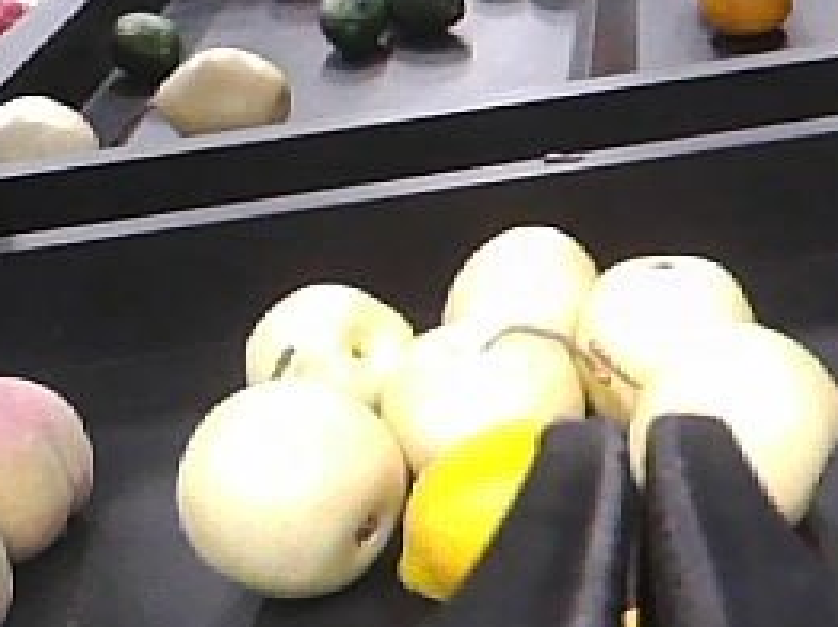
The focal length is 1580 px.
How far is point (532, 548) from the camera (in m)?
0.094
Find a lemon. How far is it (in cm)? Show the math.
Pixel: (462, 494)
Opposite edges: (408, 587), (503, 424)
Size in the image = √((503 - 408)² + (587 - 424)²) = 189 px
Physical size ≈ 6.8 cm
Depth = focal length · physical size / size in the image = 1580 · 6.8 / 189 = 56.8 cm
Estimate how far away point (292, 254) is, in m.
0.837
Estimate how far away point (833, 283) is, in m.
0.821
